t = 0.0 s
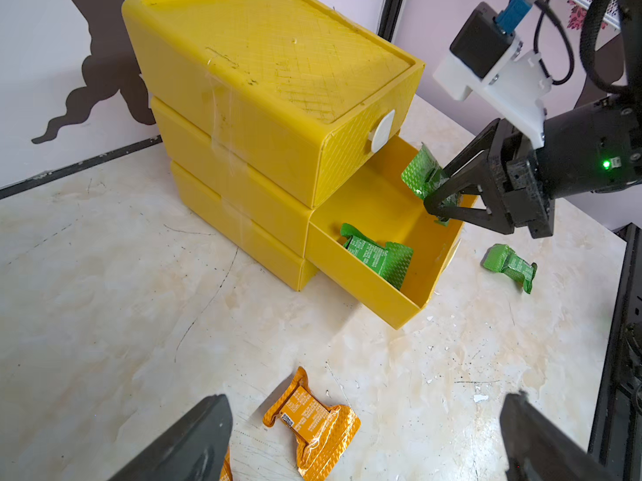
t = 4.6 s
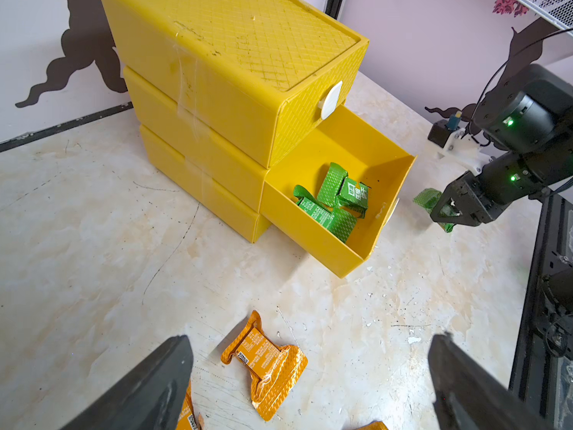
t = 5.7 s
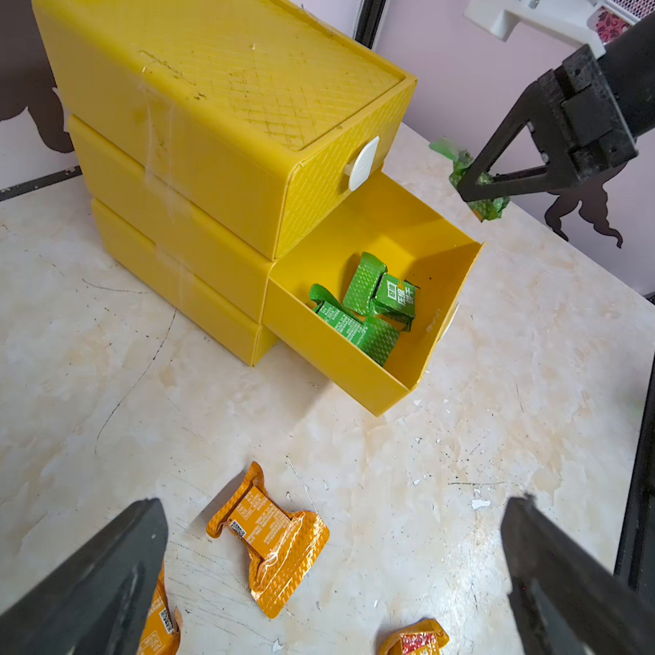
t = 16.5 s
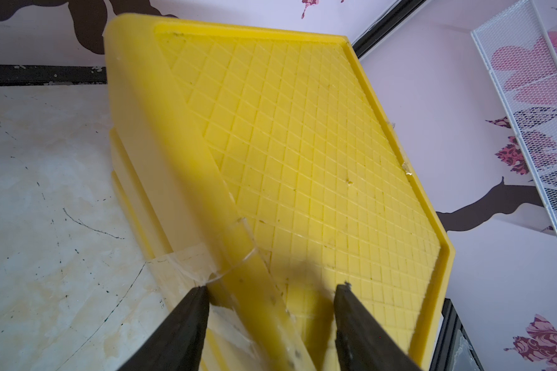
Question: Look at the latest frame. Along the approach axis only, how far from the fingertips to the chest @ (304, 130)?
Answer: About 0.058m, forward only.

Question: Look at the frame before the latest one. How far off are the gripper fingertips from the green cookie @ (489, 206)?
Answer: About 0.272m straight-line.

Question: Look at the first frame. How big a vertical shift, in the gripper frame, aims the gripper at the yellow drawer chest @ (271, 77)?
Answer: Offset is 0.095m up.

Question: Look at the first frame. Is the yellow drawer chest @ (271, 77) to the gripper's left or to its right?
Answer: Should be left.

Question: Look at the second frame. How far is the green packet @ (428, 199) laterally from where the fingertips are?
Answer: That's 0.220m right.

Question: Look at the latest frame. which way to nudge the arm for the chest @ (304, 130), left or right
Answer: Right.

